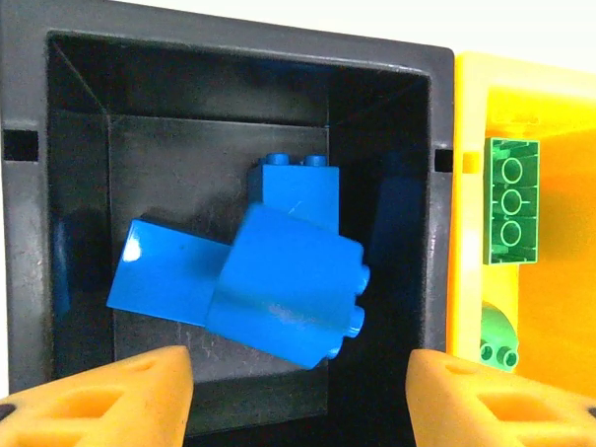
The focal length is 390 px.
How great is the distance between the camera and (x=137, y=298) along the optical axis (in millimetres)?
136

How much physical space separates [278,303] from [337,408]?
10.4 centimetres

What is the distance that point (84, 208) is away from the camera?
12.0 cm

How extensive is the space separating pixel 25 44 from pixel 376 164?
111mm

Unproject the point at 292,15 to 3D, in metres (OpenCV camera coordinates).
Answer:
(-0.003, -0.098, 0.183)

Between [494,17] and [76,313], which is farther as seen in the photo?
[494,17]

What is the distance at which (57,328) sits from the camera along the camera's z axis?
93 millimetres

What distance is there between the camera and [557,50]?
233 mm

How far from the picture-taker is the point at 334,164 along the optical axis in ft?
0.60

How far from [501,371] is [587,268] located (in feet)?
0.50

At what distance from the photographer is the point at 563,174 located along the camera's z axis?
20.1cm

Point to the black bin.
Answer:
(234, 40)

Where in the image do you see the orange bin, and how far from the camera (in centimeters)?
(579,85), 13.4 centimeters

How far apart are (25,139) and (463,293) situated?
4.97 inches

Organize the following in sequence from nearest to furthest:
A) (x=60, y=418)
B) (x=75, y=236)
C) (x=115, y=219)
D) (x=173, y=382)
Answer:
(x=60, y=418), (x=173, y=382), (x=75, y=236), (x=115, y=219)

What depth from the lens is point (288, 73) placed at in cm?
11.3

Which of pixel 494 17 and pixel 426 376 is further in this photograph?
pixel 494 17

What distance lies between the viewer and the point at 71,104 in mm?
106

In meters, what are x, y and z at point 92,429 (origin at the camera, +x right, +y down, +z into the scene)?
(-0.031, 0.031, 0.058)
